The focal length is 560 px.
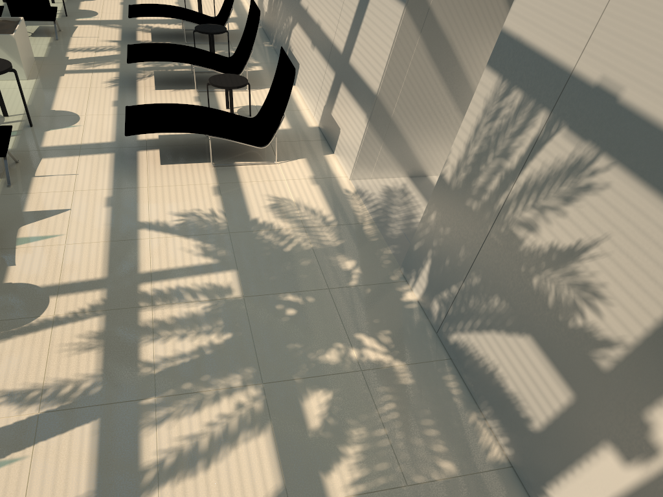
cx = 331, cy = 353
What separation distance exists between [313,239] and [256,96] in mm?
4244

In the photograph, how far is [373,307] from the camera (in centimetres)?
528

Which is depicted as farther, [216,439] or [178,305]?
[178,305]

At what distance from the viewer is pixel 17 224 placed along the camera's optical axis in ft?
19.3

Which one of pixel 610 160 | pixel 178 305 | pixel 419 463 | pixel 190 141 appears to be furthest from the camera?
pixel 190 141

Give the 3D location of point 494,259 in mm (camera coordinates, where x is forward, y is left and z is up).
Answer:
(4344, -1253, 721)

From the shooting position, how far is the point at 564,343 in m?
3.63

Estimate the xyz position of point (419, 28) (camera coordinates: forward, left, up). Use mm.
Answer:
(6102, -955, 3512)

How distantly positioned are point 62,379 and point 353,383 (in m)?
2.27

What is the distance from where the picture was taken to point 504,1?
6126mm

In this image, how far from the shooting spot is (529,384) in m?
3.92

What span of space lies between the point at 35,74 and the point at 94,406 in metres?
7.56

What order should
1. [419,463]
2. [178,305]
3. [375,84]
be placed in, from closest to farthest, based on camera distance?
[419,463] < [178,305] < [375,84]

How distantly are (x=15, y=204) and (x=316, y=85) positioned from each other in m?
4.65

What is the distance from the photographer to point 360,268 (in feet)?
18.8

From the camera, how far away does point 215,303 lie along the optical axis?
5177 mm

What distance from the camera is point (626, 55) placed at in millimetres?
3283

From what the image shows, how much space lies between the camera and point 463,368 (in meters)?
4.67

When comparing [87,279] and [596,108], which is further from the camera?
[87,279]

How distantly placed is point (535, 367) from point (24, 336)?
404cm

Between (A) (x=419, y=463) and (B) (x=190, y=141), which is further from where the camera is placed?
(B) (x=190, y=141)

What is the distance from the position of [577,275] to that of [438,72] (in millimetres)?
4015

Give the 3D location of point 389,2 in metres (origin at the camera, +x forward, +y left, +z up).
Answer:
(6.26, -0.64, 3.89)
